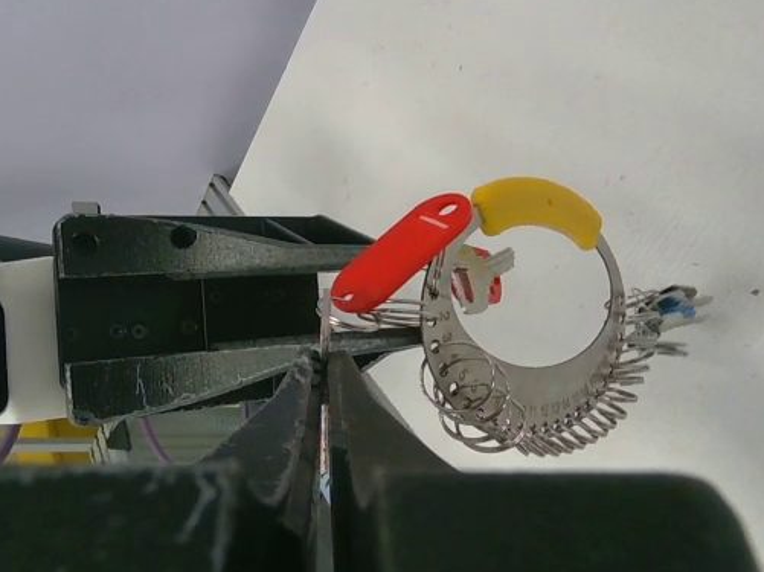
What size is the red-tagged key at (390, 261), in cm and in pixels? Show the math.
Actual size ≈ 4.9 cm
Opposite edges: (339, 308), (464, 196)
Apparent size = √((464 − 339)² + (308 − 196)²) = 168 px
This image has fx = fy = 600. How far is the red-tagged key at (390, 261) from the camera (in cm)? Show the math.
Depth = focal length × actual size ÷ apparent size = 600 × 4.9 ÷ 168 = 17.5 cm
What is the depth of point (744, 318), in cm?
32.9
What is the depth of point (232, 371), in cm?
19.2
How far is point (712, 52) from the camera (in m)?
0.364
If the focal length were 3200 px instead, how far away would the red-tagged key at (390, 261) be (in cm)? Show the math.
Depth = focal length × actual size ÷ apparent size = 3200 × 4.9 ÷ 168 = 93.3 cm
